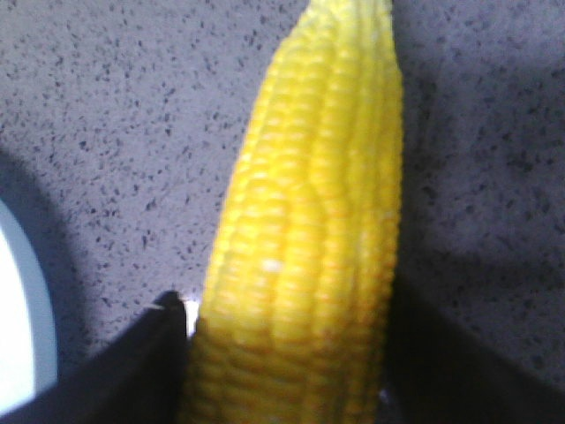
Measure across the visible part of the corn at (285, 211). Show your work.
Real span ≈ 4.3 cm
Endpoints: (225, 203), (397, 226)
Span in the image = √((397 − 225)² + (226 − 203)²) = 174 px
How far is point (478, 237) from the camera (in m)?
0.128
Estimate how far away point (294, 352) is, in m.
0.092
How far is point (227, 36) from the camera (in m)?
0.157
